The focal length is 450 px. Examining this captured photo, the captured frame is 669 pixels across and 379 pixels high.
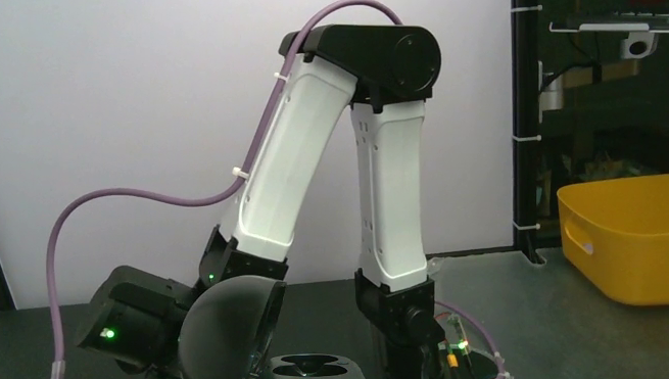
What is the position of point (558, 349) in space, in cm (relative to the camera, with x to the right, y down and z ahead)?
(27.7, 19.9, 57.2)

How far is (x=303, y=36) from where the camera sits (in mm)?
387

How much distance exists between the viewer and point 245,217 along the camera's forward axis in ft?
1.235

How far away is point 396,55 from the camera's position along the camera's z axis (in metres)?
0.382

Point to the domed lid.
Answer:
(225,338)

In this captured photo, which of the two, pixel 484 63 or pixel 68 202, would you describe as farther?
pixel 68 202

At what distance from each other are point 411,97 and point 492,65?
41.6 cm

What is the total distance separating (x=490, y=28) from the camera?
2.401ft

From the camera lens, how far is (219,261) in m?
0.384

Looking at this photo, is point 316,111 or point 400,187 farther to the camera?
point 400,187

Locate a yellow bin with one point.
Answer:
[659,231]

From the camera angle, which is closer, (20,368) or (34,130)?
(20,368)

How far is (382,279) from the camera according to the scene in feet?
1.512

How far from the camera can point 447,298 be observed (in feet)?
2.315

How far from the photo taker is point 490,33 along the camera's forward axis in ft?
2.409

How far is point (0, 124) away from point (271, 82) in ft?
1.638

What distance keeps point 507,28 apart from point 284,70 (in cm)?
49.9

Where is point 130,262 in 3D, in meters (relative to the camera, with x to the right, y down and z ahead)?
(-0.395, 0.140, 0.841)

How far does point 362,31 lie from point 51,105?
0.655m
